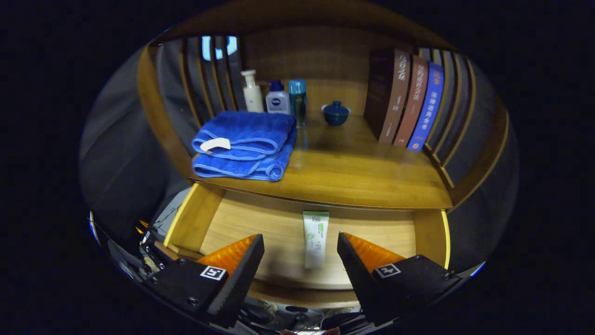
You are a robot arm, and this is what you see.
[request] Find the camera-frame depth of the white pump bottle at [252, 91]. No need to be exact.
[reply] 0.31m.
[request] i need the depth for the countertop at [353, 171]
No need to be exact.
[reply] 0.26m.
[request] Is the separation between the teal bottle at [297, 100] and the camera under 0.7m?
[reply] Yes.
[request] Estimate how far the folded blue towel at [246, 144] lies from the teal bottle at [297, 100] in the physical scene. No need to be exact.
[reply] 0.17m.
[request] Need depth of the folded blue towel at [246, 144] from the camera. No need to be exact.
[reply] 0.24m.
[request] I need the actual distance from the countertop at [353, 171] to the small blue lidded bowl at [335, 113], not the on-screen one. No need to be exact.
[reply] 0.18m.
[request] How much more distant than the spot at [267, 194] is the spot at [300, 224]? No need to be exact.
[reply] 0.07m.
